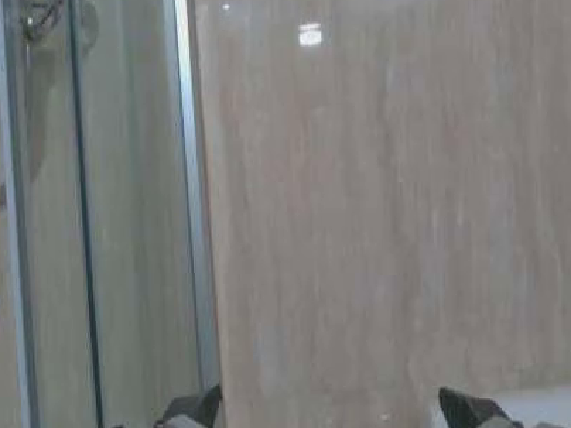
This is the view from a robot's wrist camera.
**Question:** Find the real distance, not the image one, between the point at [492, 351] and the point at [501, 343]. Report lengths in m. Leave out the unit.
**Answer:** 0.019

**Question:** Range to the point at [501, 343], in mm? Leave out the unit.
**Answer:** 813

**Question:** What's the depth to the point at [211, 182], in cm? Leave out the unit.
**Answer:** 92.0

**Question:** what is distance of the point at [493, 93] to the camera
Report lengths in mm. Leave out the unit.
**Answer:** 868

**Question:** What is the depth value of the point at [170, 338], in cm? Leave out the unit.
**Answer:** 82.2

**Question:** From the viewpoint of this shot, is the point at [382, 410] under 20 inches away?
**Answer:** No

